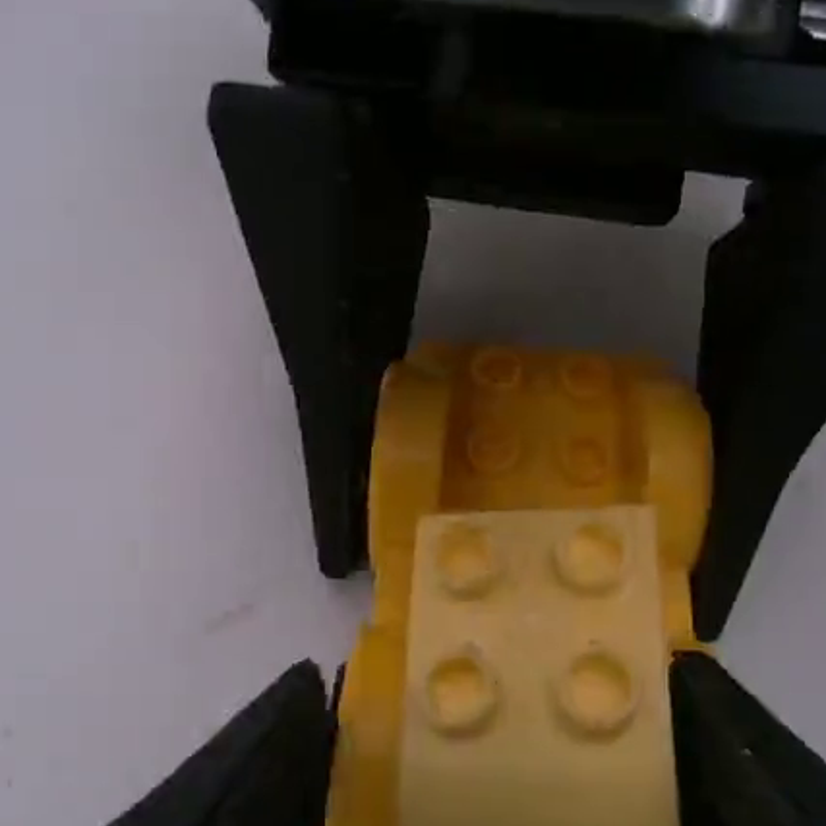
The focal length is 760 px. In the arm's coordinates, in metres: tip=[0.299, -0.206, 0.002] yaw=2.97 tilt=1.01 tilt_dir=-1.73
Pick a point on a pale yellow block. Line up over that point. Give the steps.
Pale yellow block: pixel (538, 730)
Where the gripper would land: (500, 697)
Error right in the picture ≈ 0.005 m
Error up in the picture ≈ -0.006 m
Picture right, in the arm's axes = (cos(yaw), sin(yaw)) = (cos(2.97), sin(2.97)) = (-0.985, 0.171)
Picture up, in the arm's axes = (-sin(yaw), cos(yaw)) = (-0.171, -0.985)
Move = error right × picture right + error up × picture up = 0.005 × (-0.985, 0.171) + (-0.006) × (-0.171, -0.985) = (-0.004, 0.007) m
Goal = tip + move = (0.299, -0.206) + (-0.004, 0.007) = (0.295, -0.199) m
Distance to move = √((-0.004)² + 0.007²) = 0.008 m
Lined up already (within 0.02 m)? 0.008 < 0.02, so yes
